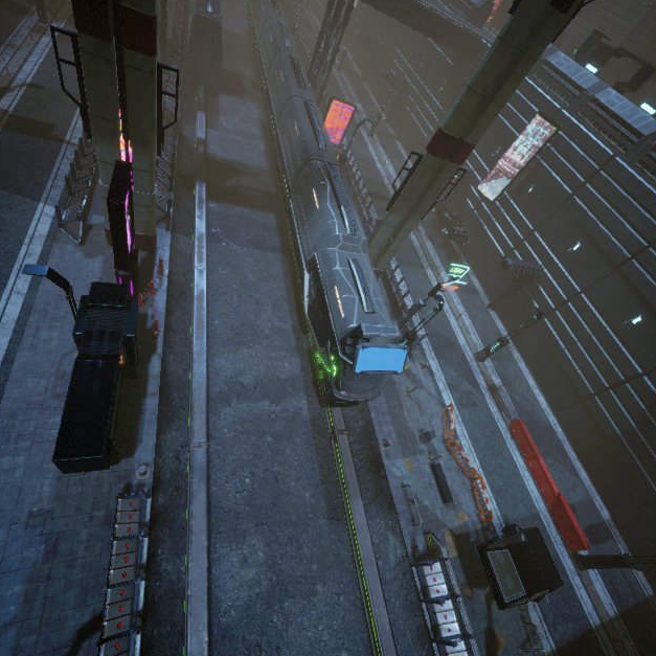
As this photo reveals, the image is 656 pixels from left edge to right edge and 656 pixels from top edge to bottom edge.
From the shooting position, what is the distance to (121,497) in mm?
11018

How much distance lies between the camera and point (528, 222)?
25.7 m

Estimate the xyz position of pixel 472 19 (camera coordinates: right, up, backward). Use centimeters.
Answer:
(1421, 3039, -3304)

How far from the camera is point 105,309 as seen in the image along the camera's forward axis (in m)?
11.6

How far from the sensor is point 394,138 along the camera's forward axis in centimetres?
4158

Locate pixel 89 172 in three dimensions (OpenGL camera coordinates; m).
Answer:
(-13.25, 8.66, -18.59)

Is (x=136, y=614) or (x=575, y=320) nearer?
(x=136, y=614)

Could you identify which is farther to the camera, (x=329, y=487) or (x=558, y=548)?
(x=558, y=548)

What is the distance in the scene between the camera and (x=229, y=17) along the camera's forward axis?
4642cm

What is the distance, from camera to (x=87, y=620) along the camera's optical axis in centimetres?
976

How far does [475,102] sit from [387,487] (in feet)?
58.3

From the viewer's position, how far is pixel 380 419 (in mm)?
17606

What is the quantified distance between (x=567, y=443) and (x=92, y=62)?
30859mm

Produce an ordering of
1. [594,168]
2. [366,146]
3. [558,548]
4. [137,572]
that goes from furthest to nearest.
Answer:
[366,146] > [594,168] > [558,548] > [137,572]

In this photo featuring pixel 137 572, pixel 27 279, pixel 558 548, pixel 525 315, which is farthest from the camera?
pixel 525 315

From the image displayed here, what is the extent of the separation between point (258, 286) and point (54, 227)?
10.5m

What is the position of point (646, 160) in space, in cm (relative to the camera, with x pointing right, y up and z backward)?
(1870, 984, -1974)

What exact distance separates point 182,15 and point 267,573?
51.5 m

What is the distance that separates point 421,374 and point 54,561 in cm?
1800

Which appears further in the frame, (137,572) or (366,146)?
(366,146)

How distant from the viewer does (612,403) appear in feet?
66.2

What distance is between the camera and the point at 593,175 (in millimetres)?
21905

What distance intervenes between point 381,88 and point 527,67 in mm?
39418
